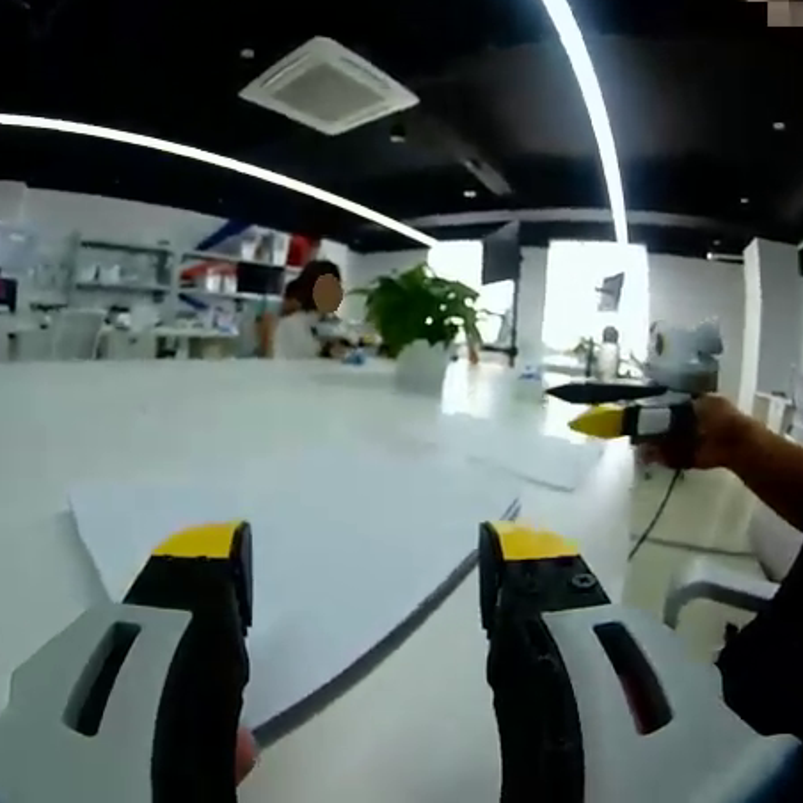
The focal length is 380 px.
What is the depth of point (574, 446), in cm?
51.4
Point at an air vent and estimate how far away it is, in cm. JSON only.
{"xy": [325, 86], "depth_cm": 198.0}
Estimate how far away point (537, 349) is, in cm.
535.1
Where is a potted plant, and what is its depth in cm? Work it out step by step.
Position in the image: (420, 311)
Edge pixels: (384, 347), (475, 305)
Apparent size = sqrt((475 - 384)^2 + (347 - 305)^2) = 100 px
Physical size: about 26.0 cm
Depth = focal length * physical size / apparent size = 380 * 26.0 / 100 = 98.8 cm
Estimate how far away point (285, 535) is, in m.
0.22
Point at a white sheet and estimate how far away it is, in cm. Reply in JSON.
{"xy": [365, 528], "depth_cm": 23.8}
